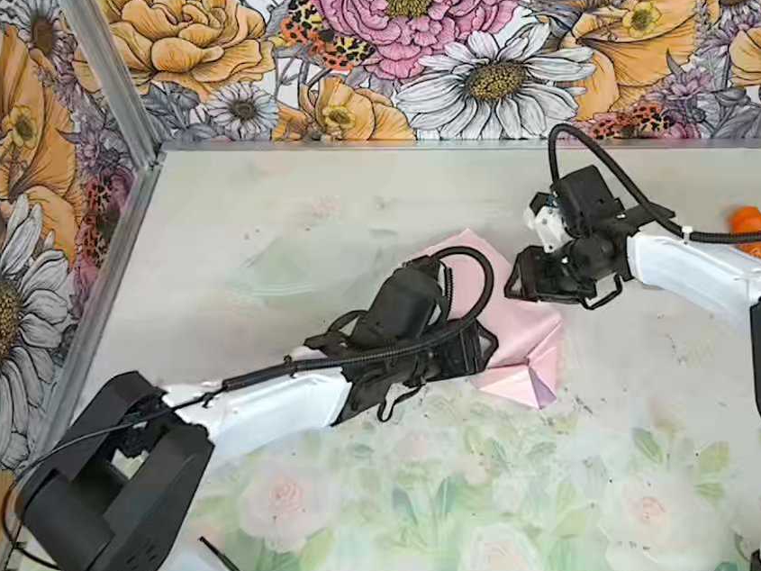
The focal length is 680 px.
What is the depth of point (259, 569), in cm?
79.7
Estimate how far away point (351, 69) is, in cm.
116.9
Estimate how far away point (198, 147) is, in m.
1.297
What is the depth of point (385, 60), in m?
1.149
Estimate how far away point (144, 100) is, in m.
1.217
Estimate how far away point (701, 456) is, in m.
0.879
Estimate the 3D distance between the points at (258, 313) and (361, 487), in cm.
31.5
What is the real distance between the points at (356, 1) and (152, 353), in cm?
60.1
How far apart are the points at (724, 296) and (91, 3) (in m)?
0.989
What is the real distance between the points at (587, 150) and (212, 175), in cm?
74.3
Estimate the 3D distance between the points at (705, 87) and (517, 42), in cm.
35.2
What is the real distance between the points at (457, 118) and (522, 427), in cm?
57.4
